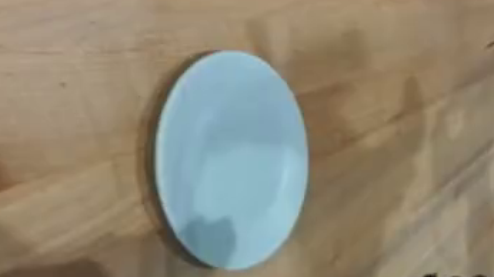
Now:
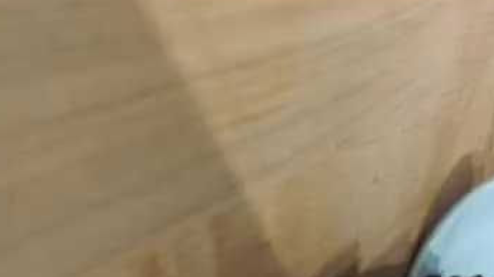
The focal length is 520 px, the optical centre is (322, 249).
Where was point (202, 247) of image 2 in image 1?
out of view
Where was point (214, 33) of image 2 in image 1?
out of view
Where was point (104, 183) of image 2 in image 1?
out of view
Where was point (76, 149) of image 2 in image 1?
out of view
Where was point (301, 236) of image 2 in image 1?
out of view
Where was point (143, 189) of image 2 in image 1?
out of view
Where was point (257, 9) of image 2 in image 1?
out of view
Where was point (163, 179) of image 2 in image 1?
out of view
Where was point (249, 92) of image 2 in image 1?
out of view
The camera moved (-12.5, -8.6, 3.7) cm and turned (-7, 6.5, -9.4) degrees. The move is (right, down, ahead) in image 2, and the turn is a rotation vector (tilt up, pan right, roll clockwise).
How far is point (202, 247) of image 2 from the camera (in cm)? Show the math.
In image 1: out of view, so can't triangulate
Depth by eye ≈ 8.8 cm
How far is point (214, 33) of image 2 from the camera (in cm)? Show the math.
In image 1: out of view, so can't triangulate
Depth by eye ≈ 7.5 cm
